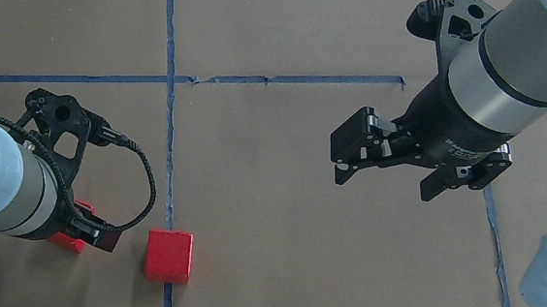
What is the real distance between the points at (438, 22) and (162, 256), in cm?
38.2
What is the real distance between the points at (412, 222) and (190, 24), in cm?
39.1
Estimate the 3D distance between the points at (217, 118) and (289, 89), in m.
0.103
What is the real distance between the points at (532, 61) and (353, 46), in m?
0.488
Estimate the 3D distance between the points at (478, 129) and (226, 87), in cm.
41.8
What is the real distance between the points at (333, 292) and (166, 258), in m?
0.204
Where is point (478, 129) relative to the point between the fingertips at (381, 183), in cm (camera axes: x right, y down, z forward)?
3.2, -4.7, -14.9
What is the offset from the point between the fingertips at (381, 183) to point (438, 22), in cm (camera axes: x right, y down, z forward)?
1.3, -13.6, -11.5
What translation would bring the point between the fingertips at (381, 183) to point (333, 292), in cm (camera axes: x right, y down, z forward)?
-2.0, 13.3, 12.7
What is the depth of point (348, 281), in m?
0.803
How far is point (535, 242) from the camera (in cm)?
82.2
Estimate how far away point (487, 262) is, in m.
0.817
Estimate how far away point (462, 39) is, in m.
0.543
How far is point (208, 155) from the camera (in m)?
0.860
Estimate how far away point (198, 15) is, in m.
0.933
